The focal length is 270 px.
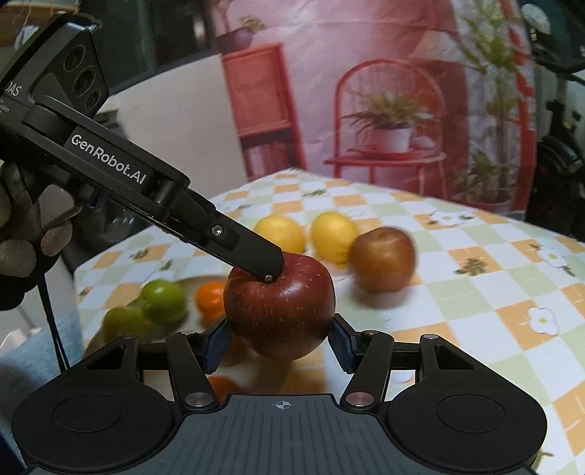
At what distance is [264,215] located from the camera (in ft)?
1.521

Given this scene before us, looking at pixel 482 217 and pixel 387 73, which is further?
pixel 387 73

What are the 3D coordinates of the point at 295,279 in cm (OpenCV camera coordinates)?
(0.7, 1.0, 12.1)

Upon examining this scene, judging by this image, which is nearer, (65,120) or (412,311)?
(65,120)

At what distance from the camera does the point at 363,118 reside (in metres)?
0.795

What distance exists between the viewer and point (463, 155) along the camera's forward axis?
0.803 m

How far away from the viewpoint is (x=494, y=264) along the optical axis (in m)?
0.244

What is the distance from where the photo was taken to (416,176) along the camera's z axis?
2.871ft

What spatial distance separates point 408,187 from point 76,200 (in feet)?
3.288

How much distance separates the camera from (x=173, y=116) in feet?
3.619

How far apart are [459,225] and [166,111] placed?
1280 mm

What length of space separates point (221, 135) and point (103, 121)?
63.1 centimetres

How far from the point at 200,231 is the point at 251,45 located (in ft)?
2.894

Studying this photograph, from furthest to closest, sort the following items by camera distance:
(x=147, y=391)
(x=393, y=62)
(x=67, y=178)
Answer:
(x=393, y=62), (x=67, y=178), (x=147, y=391)

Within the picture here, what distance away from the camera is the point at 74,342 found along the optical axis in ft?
0.843

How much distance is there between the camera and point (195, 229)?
11.1cm

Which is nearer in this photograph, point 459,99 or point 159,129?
point 459,99

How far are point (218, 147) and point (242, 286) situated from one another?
1201 millimetres

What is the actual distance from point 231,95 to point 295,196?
1.734ft

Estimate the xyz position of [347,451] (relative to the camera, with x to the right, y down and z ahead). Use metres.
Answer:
(0.012, 0.036, 0.040)

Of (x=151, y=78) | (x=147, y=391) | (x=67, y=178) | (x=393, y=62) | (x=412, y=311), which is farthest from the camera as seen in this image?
(x=151, y=78)

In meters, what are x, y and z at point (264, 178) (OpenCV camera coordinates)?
(-0.039, -0.196, 0.676)

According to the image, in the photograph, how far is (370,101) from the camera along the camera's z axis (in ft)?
2.494
